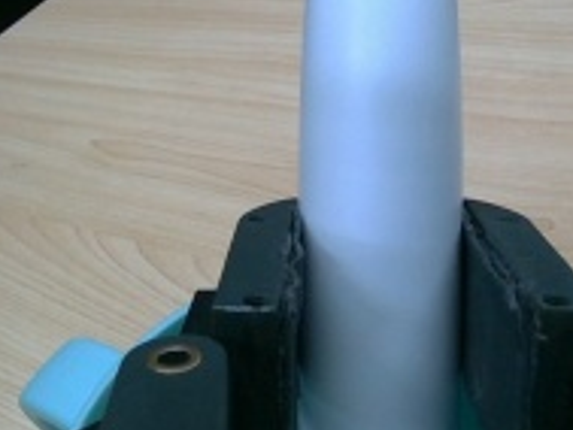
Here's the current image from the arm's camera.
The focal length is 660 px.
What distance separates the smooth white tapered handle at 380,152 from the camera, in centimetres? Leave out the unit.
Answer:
8.7
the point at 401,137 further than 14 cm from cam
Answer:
No
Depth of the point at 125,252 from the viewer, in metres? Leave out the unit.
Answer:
0.280
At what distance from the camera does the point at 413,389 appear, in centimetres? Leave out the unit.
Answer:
8.9
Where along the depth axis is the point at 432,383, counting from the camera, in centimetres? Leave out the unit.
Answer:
9.0
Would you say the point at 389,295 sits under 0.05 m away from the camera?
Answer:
No
